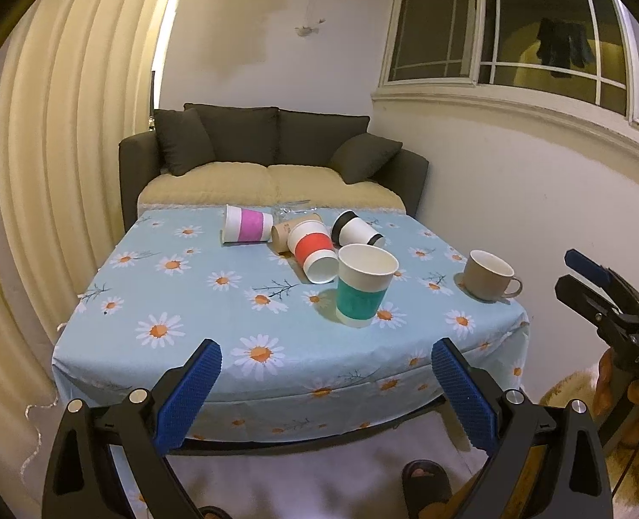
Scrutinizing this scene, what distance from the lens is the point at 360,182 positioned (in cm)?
119.6

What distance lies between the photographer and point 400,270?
49.0cm

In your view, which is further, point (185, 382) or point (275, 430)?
point (275, 430)

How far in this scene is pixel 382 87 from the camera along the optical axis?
1.407 m

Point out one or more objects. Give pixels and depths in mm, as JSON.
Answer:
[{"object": "dark sofa", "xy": [276, 154], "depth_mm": 1413}, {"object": "green-banded cup", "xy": [363, 286], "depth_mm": 296}, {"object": "pink-banded cup", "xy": [247, 224], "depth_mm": 468}, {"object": "beige mug", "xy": [489, 275], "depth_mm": 397}, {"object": "plain brown cup", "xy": [283, 233], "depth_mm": 458}, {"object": "daisy-print tablecloth", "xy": [190, 307], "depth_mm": 318}]

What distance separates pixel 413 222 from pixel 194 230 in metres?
0.610

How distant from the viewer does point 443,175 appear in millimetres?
1019

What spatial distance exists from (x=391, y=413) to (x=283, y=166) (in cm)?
125.5

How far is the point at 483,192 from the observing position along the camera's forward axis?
0.819 metres

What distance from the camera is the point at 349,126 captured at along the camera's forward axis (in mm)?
1380

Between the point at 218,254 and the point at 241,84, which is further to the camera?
the point at 241,84

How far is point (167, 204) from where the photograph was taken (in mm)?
858

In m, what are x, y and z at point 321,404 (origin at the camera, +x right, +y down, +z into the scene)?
(0.001, 0.193, 0.314)

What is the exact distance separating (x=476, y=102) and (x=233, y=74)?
1316 mm

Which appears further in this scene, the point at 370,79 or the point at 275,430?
the point at 370,79

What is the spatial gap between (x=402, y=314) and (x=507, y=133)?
801 mm

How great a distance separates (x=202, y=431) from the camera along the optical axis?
1.013 ft

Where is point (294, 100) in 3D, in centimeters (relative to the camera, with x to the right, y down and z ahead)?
(-15.8, -98.1, 141.2)
